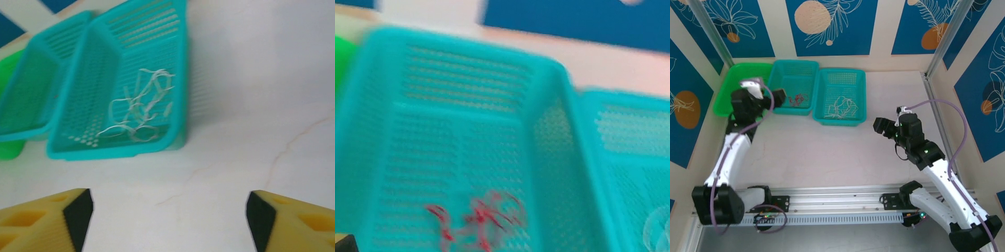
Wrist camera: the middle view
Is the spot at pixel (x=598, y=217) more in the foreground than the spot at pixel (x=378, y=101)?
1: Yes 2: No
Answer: 1
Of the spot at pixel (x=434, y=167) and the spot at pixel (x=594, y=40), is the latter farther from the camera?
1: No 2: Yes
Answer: 2
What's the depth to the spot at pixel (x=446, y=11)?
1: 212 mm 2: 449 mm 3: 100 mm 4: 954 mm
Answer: 2
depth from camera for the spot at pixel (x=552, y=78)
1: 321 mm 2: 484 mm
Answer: 2
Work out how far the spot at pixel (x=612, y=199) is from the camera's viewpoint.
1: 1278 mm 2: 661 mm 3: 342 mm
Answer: 3
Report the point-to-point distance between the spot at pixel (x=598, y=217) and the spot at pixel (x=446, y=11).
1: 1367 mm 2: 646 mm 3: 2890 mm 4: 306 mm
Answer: 4
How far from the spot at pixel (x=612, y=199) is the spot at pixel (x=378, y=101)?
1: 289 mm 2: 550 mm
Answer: 1
